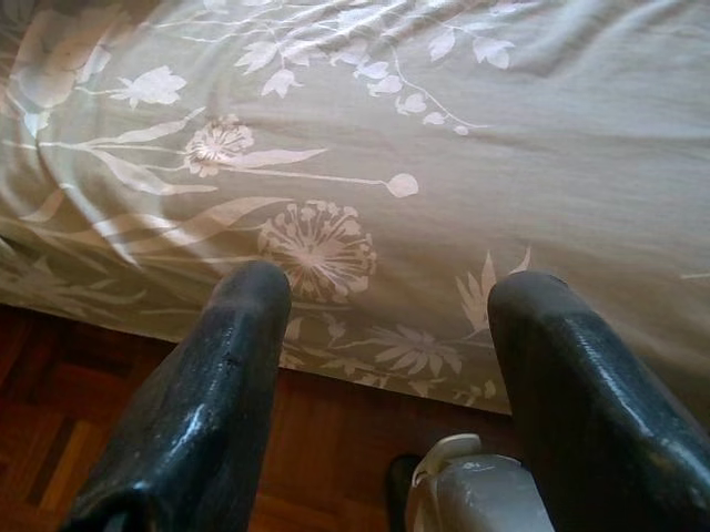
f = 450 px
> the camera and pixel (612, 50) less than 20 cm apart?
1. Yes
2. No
2
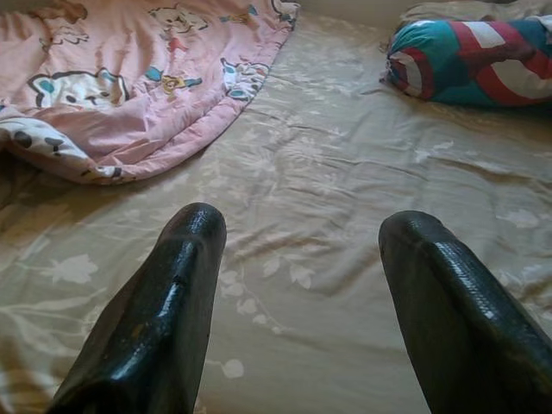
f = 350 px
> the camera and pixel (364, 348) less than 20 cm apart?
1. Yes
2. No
2
